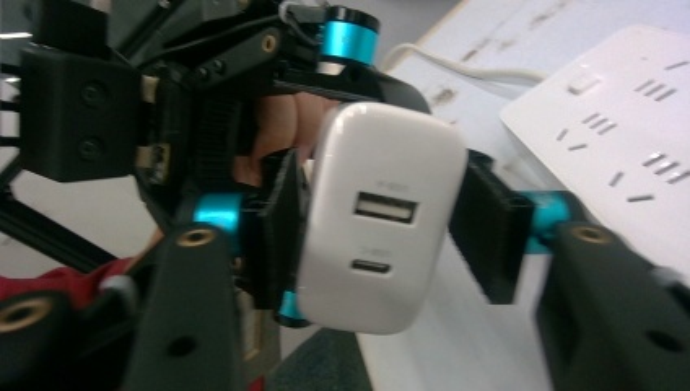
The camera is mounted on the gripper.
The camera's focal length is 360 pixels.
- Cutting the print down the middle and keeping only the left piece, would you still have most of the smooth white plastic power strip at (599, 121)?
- no
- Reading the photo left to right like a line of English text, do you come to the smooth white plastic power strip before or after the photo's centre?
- after
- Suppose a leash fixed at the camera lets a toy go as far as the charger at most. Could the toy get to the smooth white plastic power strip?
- no
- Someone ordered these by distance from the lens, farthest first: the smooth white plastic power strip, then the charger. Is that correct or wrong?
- correct
